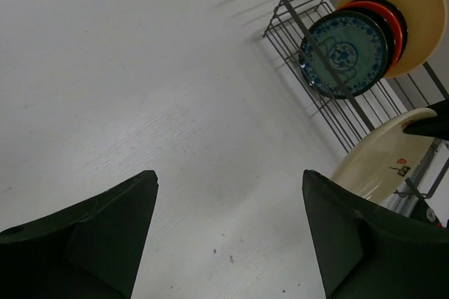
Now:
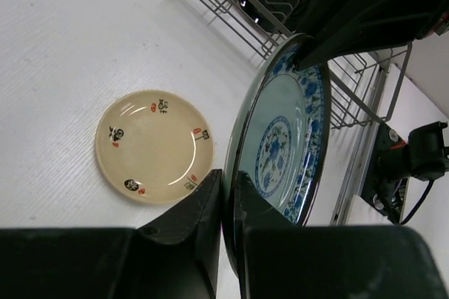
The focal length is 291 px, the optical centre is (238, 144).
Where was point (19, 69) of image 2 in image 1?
[115, 72]
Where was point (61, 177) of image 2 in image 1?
[121, 169]
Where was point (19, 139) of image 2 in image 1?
[99, 129]
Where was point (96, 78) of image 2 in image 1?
[172, 93]
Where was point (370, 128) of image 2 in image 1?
[407, 200]
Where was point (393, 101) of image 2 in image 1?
[438, 181]
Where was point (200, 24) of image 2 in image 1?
[269, 68]
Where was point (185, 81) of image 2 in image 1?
[244, 113]
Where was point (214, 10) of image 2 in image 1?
[285, 58]
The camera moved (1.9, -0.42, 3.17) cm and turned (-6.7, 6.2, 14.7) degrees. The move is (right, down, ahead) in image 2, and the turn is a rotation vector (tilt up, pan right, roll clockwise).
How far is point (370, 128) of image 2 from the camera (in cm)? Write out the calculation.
In image 1: (407, 200)
Lens distortion: small
Corrected for the turn = (407, 200) rotated by (6.7, -6.2, -14.7) degrees = (370, 126)
Parallax in y = 126 - 128 = -2 px, too small to triangulate
Depth by eye ~ 59.8 cm
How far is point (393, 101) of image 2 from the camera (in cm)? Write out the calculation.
In image 1: (438, 181)
Lens distortion: small
Corrected for the turn = (438, 181) rotated by (6.7, -6.2, -14.7) degrees = (394, 101)
Parallax in x = 394 - 393 = 1 px, too small to triangulate
Depth by eye ~ 48.4 cm
